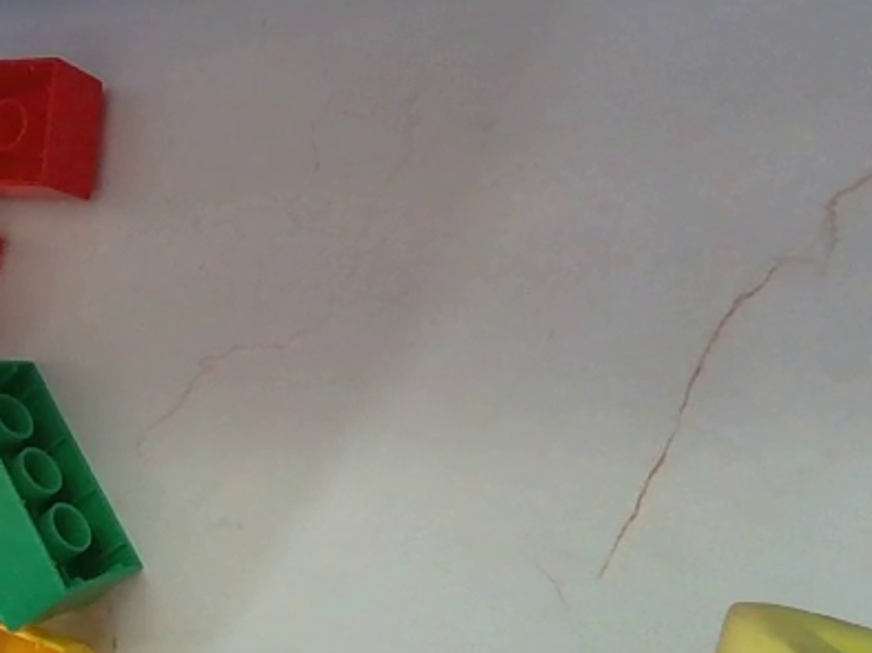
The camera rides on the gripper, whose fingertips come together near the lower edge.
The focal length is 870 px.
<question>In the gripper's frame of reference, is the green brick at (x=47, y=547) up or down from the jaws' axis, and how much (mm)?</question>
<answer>down 64 millimeters</answer>
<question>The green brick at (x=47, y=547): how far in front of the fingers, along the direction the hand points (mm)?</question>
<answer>89 millimeters</answer>
